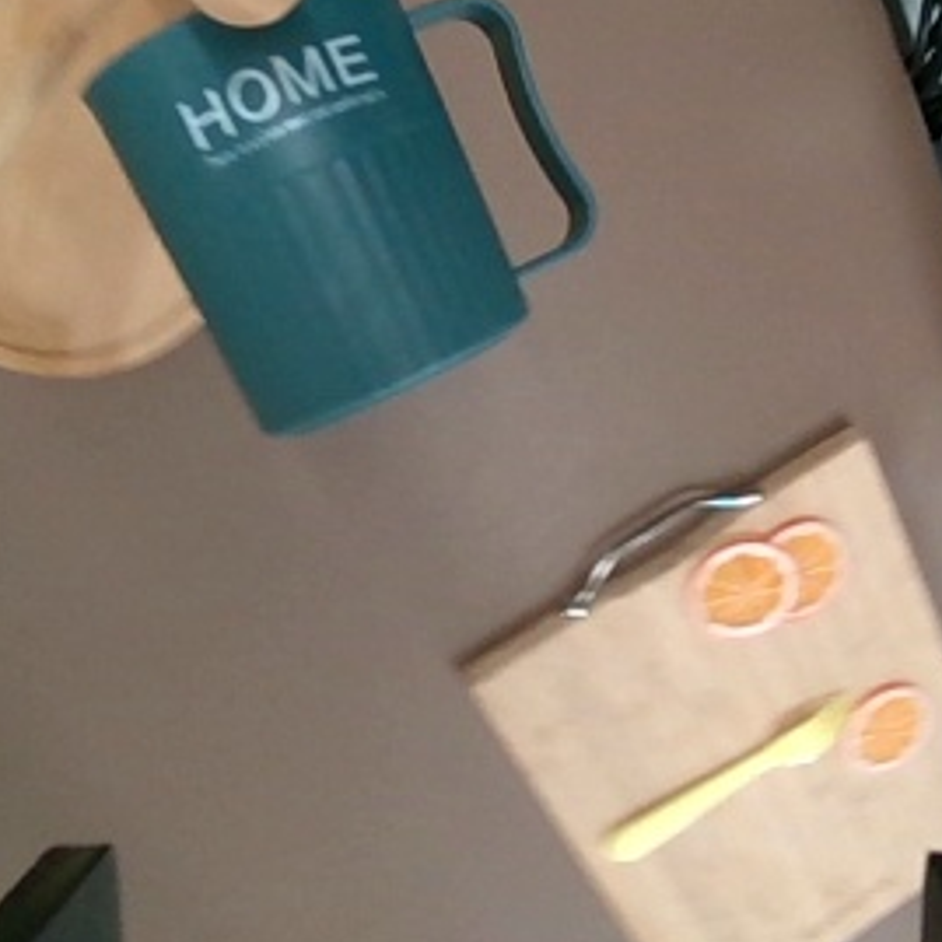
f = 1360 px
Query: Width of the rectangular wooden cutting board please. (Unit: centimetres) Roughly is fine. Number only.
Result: 24
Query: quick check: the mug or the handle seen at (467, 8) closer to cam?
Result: mug
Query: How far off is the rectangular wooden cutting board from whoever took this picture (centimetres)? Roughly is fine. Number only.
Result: 71
